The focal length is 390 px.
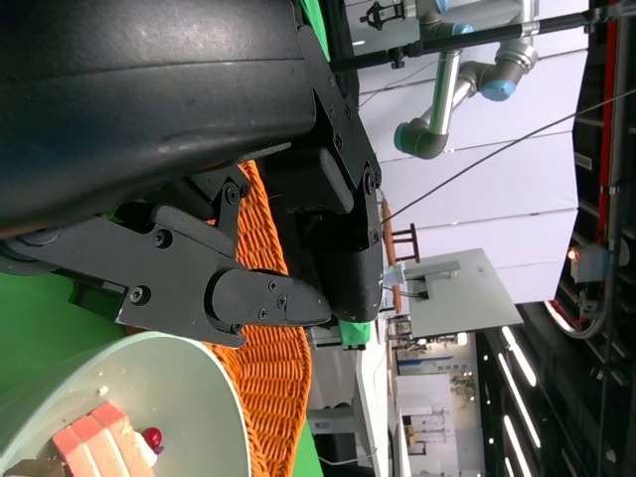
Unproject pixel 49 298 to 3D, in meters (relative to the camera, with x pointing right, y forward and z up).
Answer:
(-0.176, 0.246, -0.038)

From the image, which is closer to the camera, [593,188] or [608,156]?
[608,156]

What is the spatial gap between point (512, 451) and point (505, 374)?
104.7 cm

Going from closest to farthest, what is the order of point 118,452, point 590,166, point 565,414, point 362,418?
1. point 118,452
2. point 362,418
3. point 590,166
4. point 565,414

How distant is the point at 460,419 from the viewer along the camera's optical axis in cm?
522.7

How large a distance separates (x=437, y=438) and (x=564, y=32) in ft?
16.973

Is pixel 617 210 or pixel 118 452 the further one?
pixel 617 210

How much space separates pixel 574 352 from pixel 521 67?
4.644 m

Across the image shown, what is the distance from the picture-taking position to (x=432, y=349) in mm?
5221

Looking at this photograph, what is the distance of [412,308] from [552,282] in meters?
1.233

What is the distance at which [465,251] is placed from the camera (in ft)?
5.203

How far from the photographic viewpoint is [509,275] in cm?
217.2

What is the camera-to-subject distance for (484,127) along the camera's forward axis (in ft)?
5.851

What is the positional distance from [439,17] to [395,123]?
2.047 ft

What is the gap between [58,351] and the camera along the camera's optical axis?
0.247 meters

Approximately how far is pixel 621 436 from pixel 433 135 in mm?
4371

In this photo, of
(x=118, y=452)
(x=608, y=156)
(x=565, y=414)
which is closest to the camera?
(x=118, y=452)

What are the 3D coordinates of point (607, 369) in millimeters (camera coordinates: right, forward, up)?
(2845, 3857, -1304)

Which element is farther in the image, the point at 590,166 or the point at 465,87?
the point at 590,166

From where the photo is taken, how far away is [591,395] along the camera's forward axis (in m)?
4.305

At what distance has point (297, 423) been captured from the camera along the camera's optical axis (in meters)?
0.413

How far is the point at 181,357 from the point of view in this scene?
0.805ft

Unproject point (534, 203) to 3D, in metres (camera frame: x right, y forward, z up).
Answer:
(1.027, 1.894, 0.177)
